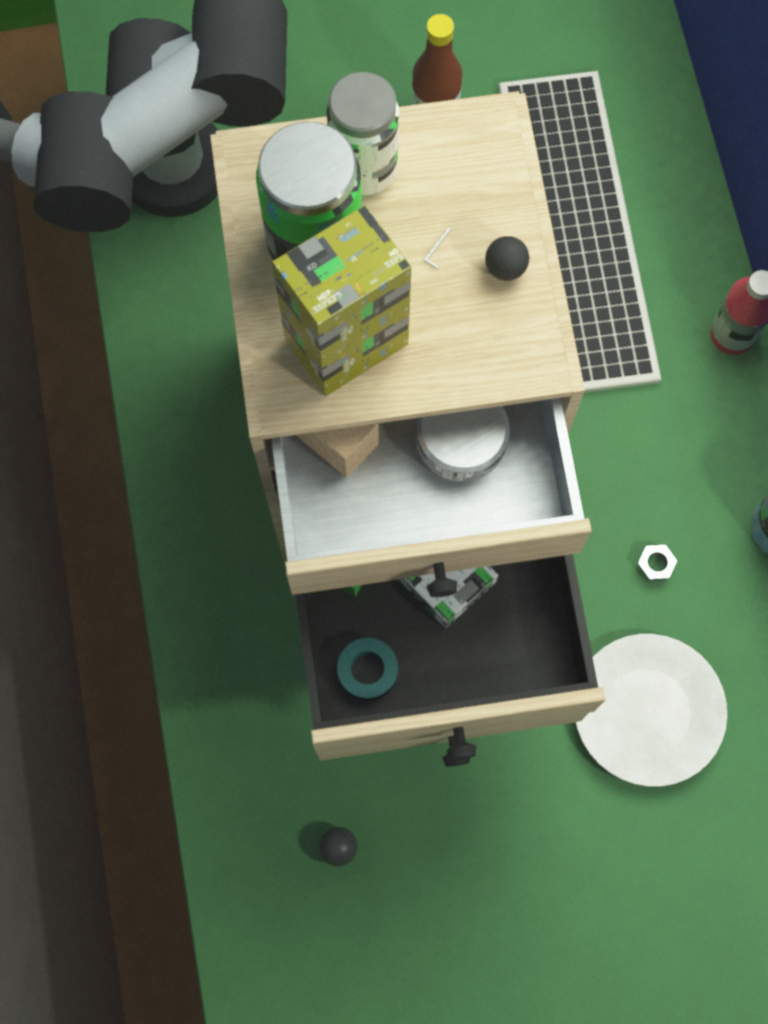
The photo places the nut at (663, 556) at a depth of 5 feet.
The distance between the lens and the box at (344, 299) is 4 feet.
The range from the camera to the keyboard at (590, 230) is 6 feet.
Relative to the camera, the surface at (137, 693) sits at a depth of 8 feet.
Comparing how far the surface at (286, 414) and the bottle at (742, 315) are from the camera, the farther is the bottle at (742, 315).
The distance separating the box at (344, 299) and the nut at (663, 556) is roughly 2 feet.
Of the surface at (21, 111) and the surface at (632, 639), the one sitting further away is the surface at (21, 111).
The depth of the surface at (118, 599) is 8 feet.
